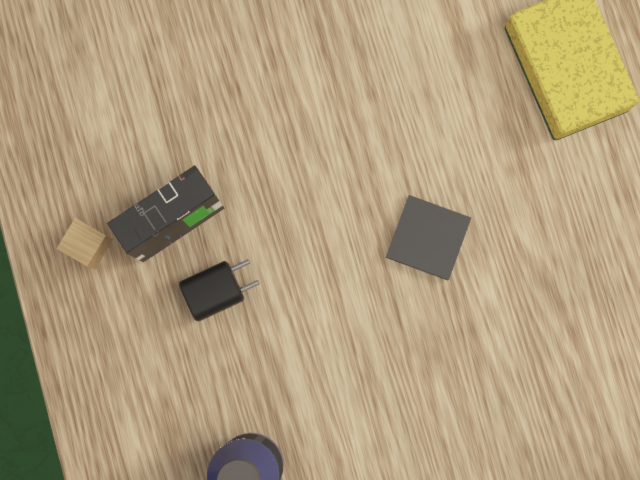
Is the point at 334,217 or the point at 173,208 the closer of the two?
the point at 173,208

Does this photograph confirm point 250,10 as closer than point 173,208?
No

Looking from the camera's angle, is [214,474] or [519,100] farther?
[519,100]

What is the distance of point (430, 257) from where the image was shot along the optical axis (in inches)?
35.04

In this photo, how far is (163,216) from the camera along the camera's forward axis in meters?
0.83

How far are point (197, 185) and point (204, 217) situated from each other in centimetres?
5.9

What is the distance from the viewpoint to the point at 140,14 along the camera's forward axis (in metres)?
0.93

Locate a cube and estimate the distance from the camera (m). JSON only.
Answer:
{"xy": [84, 244], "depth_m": 0.875}

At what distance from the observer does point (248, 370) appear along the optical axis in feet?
2.92

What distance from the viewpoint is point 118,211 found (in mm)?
908

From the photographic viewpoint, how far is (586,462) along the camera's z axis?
878 mm

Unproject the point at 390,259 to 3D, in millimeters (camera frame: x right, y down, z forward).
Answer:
(59, 16, 899)

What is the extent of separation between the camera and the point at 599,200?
90.3cm

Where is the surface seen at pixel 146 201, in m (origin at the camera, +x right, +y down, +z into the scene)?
(-0.135, -0.030, 0.832)

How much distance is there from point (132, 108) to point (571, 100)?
37.0 centimetres

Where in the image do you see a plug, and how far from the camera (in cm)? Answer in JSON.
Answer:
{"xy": [214, 290], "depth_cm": 87.4}

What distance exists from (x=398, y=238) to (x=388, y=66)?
150mm

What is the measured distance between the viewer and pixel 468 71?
917 millimetres

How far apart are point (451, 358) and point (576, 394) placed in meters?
0.11
